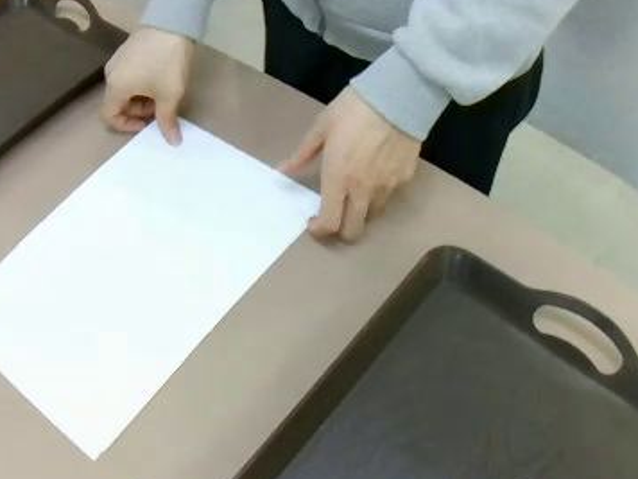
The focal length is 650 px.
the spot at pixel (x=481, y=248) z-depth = 51.7 centimeters
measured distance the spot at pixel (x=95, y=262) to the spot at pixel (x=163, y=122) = 14.7 centimeters
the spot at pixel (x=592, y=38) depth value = 198.3 centimeters
